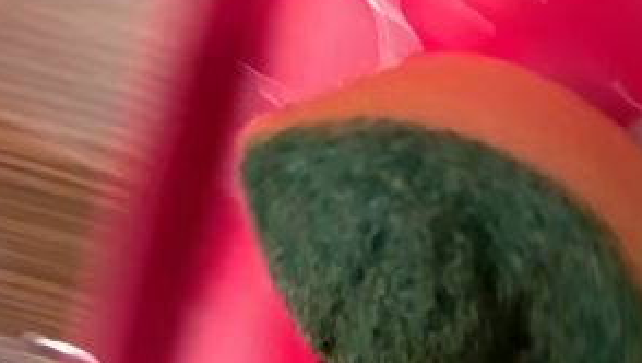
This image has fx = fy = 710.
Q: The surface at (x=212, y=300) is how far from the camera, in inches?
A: 5.6
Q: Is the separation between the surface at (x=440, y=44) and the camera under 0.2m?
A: yes
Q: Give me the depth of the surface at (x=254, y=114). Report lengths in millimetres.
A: 137
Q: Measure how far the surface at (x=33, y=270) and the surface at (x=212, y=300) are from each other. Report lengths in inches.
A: 1.7
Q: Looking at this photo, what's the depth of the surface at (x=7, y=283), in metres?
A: 0.162
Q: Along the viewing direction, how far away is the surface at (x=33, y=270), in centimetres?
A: 15.9
